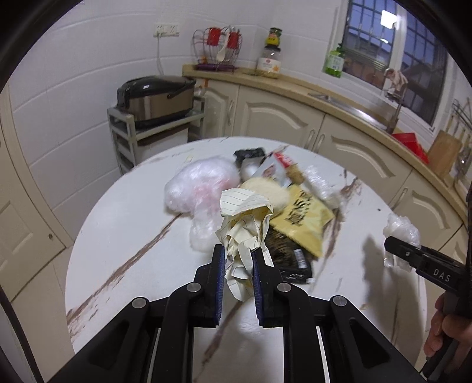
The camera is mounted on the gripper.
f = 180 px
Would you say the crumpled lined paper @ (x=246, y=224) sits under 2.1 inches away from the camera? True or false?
False
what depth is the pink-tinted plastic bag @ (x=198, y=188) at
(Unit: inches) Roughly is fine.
About 10 inches
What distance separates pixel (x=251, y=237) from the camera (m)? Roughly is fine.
About 0.13 meters
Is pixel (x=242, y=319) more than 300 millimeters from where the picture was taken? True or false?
False
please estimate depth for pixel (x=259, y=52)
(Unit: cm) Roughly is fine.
About 100 centimeters
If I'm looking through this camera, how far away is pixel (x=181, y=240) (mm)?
About 249 millimeters
